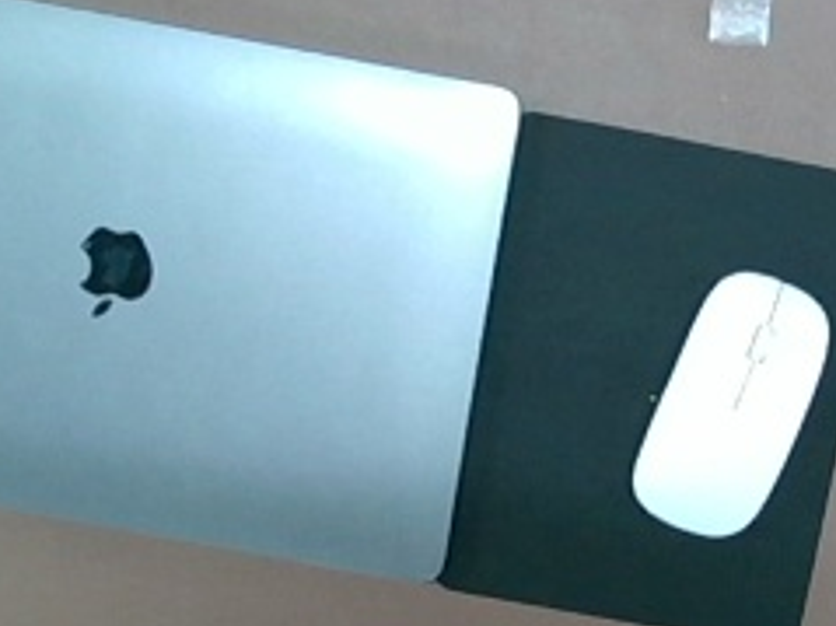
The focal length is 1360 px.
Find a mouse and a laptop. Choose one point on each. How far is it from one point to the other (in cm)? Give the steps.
Mouse: pixel (743, 375), depth ≈ 56.9 cm
Laptop: pixel (106, 271), depth ≈ 54.1 cm
Gap in the image plane ≈ 26.1 cm
Depth gap = 56.9 − 54.1 = 2.8 cm
Straight-line distance = √(gap in the image plane² + depth gap²) = √(26.1² + 2.8²) = 26.2 cm
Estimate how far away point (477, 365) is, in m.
0.55
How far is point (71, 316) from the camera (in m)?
0.55
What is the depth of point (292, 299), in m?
0.55
